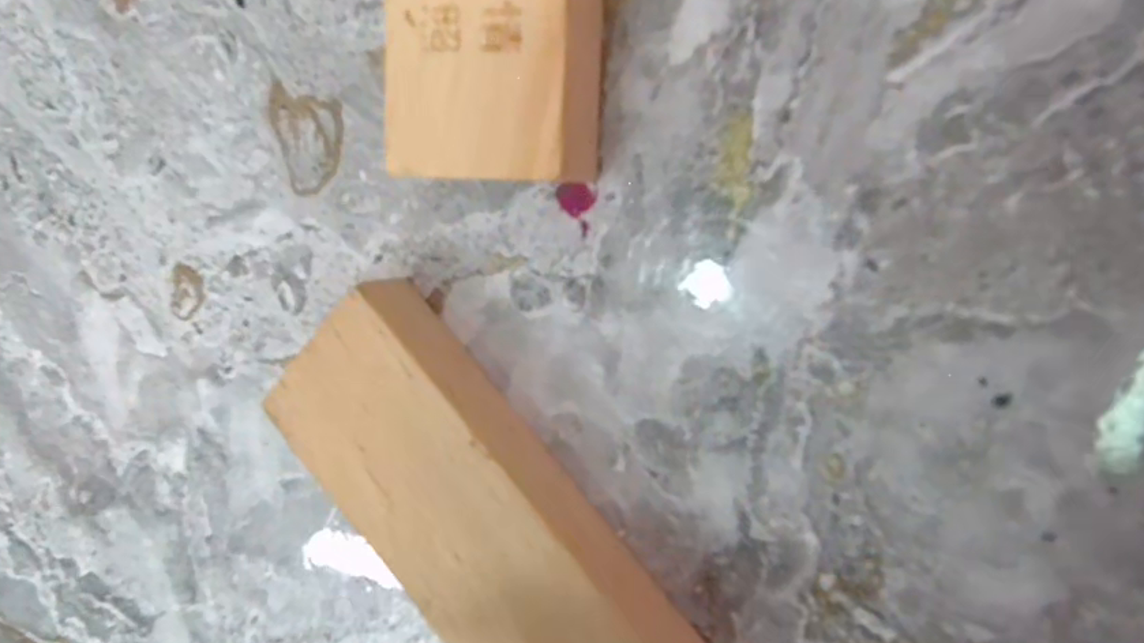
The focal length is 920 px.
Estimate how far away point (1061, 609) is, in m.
0.11
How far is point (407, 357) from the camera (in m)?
0.12
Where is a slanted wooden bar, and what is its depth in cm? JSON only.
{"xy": [497, 553], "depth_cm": 12.3}
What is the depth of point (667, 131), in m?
0.12
